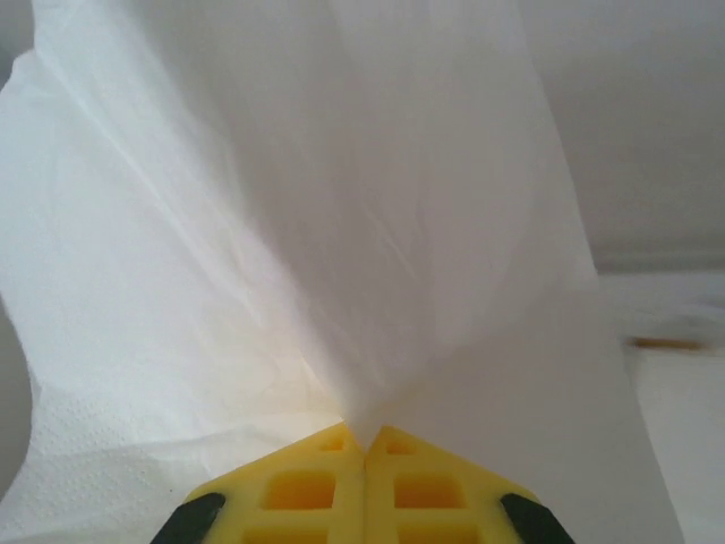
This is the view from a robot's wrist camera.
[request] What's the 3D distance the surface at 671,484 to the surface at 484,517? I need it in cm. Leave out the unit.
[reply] 40
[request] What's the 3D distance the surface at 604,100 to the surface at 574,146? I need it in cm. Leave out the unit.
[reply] 6
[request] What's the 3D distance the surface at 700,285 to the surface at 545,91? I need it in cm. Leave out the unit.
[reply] 28
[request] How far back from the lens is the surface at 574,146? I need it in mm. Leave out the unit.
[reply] 465
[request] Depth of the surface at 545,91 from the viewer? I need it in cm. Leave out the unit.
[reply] 43
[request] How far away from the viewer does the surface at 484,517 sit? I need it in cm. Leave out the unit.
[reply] 6
